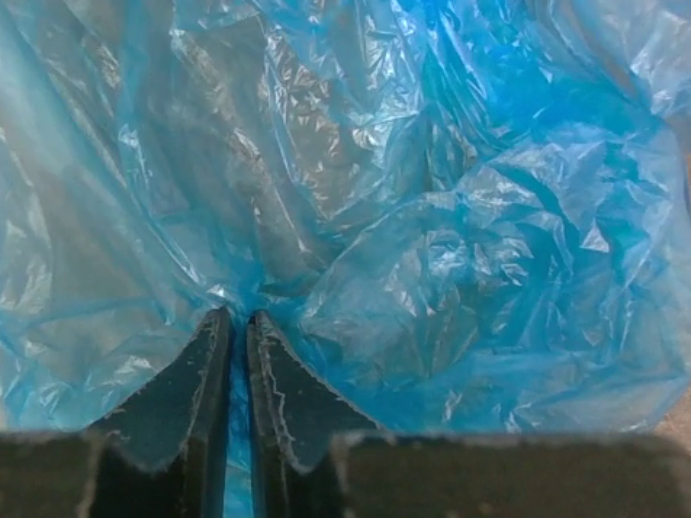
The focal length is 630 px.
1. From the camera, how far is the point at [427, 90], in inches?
6.6 in
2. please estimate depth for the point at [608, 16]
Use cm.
17.6 cm
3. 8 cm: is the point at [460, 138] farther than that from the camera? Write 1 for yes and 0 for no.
1
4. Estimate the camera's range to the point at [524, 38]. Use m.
0.169 m
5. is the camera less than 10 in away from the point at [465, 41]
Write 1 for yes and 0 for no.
1
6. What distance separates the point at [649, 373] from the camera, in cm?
18.4 cm
